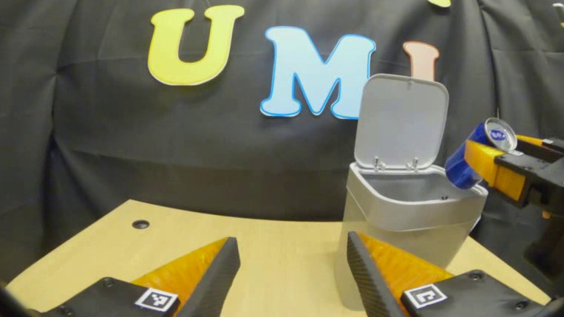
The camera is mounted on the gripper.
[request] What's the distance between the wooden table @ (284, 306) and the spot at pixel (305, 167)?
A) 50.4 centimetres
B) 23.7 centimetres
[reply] A
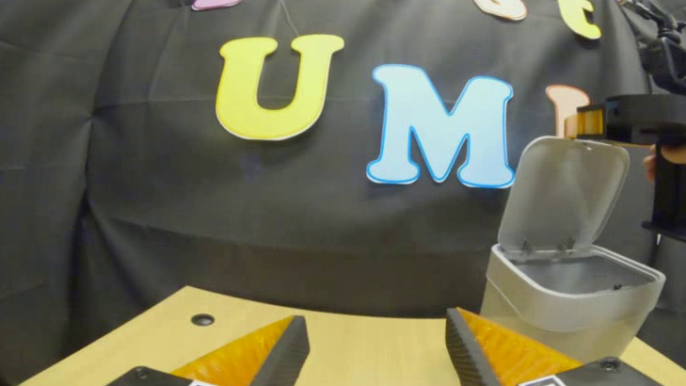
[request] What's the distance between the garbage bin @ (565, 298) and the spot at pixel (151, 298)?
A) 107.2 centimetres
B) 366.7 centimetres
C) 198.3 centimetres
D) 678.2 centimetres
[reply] A
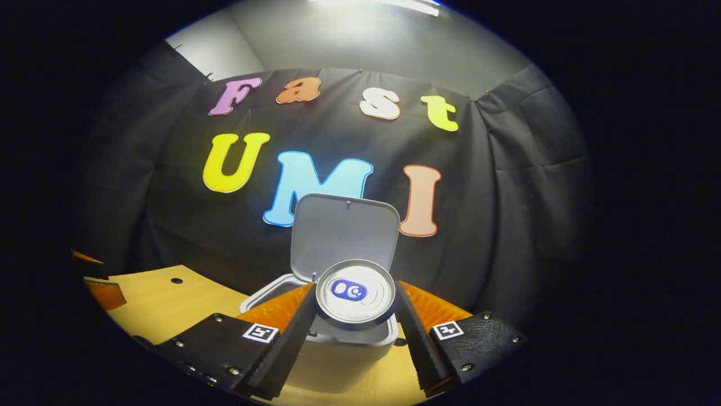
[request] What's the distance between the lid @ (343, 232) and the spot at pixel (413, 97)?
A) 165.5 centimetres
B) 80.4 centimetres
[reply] B
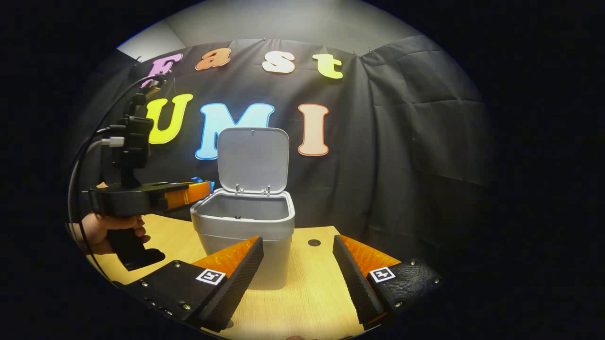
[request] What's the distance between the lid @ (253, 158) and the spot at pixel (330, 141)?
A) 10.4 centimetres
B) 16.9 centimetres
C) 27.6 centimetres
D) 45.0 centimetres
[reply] D
